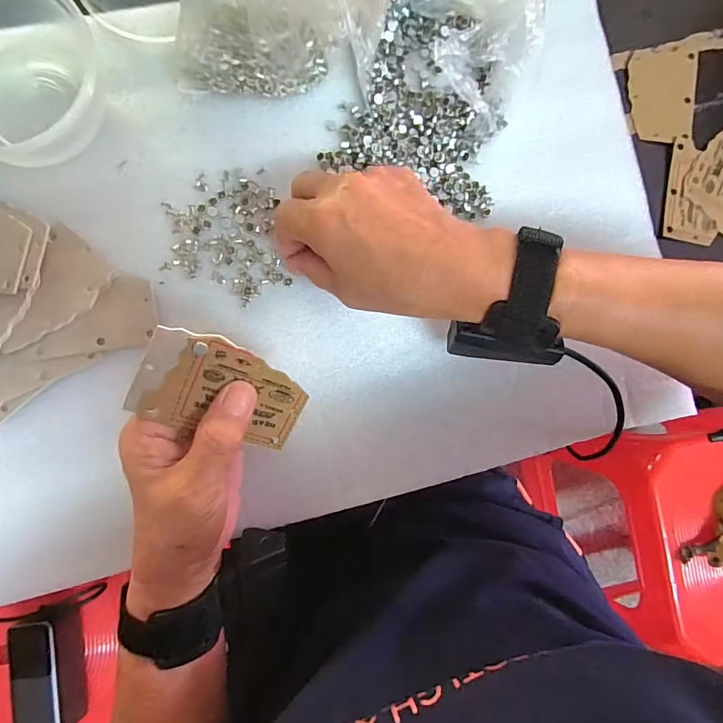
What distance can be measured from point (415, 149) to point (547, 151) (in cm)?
10.1

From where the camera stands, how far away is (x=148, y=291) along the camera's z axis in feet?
1.022

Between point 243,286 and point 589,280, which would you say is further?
point 243,286

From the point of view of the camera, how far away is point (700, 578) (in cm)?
59.5

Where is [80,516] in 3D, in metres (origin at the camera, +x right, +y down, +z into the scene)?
(-0.186, 0.104, 0.305)

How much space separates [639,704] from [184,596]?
229mm

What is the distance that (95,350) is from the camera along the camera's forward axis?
30.6cm

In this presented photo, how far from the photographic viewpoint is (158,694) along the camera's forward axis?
0.844 feet

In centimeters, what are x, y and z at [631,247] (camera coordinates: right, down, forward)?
(20.7, -8.7, 33.4)

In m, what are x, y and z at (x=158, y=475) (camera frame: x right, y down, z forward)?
(-0.105, 0.060, 0.237)

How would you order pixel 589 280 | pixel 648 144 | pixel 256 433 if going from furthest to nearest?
pixel 648 144 → pixel 256 433 → pixel 589 280

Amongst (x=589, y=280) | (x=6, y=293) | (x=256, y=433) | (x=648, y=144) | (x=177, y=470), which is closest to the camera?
(x=589, y=280)

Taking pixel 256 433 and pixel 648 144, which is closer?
pixel 256 433

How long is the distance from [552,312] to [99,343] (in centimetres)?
28.2

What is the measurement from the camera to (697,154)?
1.137 feet

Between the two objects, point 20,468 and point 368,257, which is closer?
point 368,257

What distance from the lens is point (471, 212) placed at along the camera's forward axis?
0.324m

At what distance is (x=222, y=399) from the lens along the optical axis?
0.238 m

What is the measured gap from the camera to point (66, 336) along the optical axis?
301 millimetres

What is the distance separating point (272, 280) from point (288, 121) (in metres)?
0.116

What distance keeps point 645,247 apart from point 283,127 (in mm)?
283

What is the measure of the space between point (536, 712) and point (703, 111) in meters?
0.443

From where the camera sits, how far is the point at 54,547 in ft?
0.989
